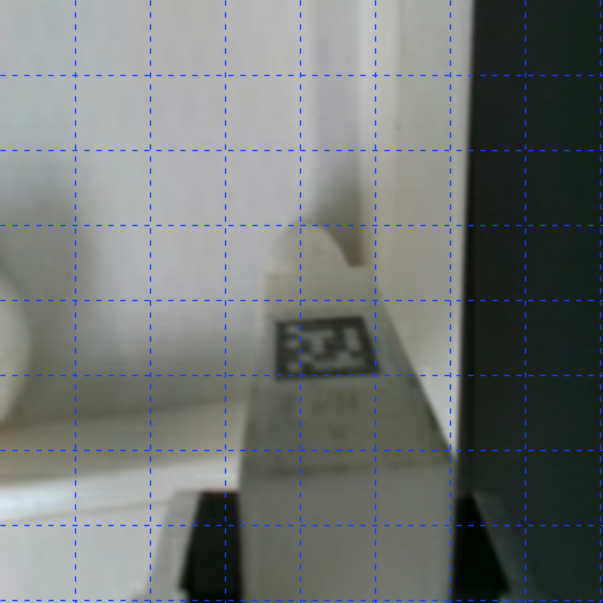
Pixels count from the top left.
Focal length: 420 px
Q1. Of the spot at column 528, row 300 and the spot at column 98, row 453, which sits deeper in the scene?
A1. spot at column 528, row 300

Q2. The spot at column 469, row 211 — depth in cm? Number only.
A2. 15.6

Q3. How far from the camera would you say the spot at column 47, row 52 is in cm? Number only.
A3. 13.7

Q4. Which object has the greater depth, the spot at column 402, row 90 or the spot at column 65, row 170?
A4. spot at column 65, row 170

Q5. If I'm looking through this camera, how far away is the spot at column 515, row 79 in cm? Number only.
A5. 15.0

